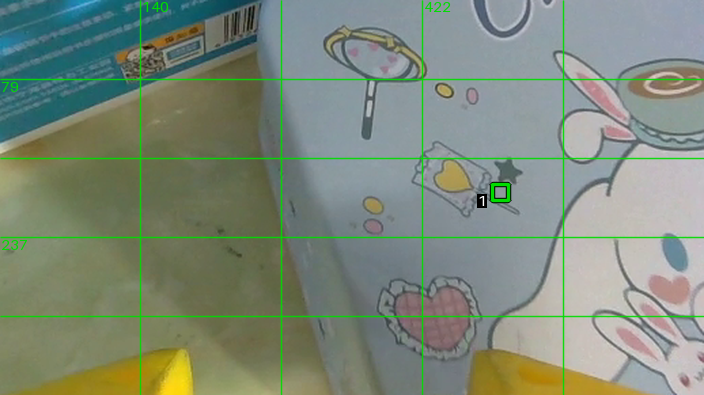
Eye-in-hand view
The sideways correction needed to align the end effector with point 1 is 0.035 m right.
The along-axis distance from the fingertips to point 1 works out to 0.027 m.
